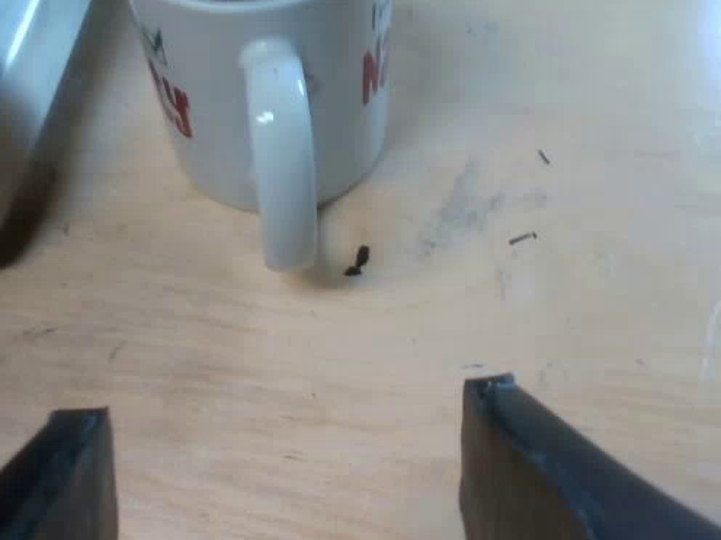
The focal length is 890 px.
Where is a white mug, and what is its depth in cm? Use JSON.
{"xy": [271, 129], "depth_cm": 23.5}
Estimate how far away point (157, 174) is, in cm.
33.1
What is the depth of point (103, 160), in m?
0.34
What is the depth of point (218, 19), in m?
0.24
